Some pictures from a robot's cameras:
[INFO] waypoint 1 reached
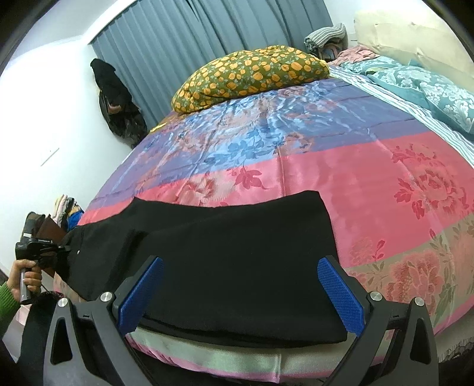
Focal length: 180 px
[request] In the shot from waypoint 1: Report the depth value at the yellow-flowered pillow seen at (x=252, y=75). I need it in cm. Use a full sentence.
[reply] The depth of the yellow-flowered pillow seen at (x=252, y=75) is 76.7 centimetres.
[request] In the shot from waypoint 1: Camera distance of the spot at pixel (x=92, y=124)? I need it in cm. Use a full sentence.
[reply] In camera coordinates, the spot at pixel (x=92, y=124) has a depth of 159.1 centimetres.
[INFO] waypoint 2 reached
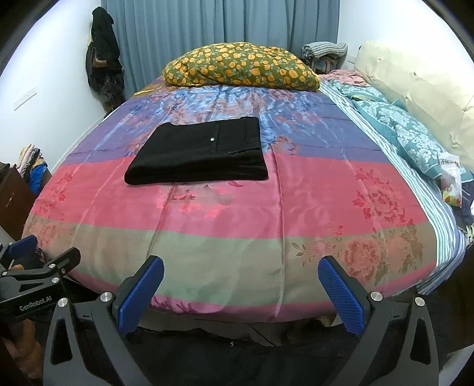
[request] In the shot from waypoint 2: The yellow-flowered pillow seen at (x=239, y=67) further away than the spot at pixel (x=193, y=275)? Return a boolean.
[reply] True
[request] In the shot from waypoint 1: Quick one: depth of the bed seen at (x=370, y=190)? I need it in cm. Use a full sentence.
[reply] The camera depth at the bed seen at (x=370, y=190) is 21.1 centimetres.
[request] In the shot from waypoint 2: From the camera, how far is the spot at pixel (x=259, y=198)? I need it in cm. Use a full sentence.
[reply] By my estimate, the spot at pixel (x=259, y=198) is 34.4 centimetres from the camera.
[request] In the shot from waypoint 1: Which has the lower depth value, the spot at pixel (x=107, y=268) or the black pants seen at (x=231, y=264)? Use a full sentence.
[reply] Of the spot at pixel (x=107, y=268) and the black pants seen at (x=231, y=264), the one in front from the camera's view is the black pants seen at (x=231, y=264).
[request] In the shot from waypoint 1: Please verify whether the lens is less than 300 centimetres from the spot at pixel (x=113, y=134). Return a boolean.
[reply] True
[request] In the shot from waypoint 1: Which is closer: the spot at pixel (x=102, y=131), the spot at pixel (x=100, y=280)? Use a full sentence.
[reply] When the spot at pixel (x=102, y=131) and the spot at pixel (x=100, y=280) are compared by distance to the camera, the closer is the spot at pixel (x=100, y=280).
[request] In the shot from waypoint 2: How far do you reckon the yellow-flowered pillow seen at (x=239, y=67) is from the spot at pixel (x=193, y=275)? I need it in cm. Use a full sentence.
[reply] distance from the yellow-flowered pillow seen at (x=239, y=67) to the spot at pixel (x=193, y=275) is roughly 102.2 centimetres
